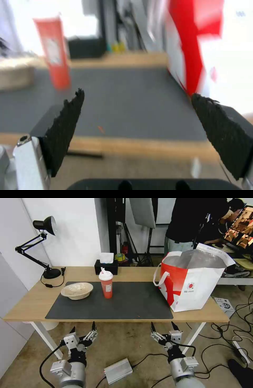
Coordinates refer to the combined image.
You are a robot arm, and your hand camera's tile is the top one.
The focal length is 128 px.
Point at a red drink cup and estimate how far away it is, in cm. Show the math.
Position in the image: (54, 51)
Endpoints: (45, 54), (66, 48)
Apparent size = √((66 − 45)² + (54 − 48)²) = 22 px
True size ≈ 6.8 cm
Depth = focal length × true size / apparent size = 128 × 6.8 / 22 = 39.6 cm
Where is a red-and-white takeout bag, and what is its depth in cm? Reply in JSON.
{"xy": [195, 44], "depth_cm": 27.6}
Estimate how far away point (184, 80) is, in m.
0.330
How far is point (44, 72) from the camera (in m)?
0.564
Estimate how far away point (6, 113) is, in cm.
34.2
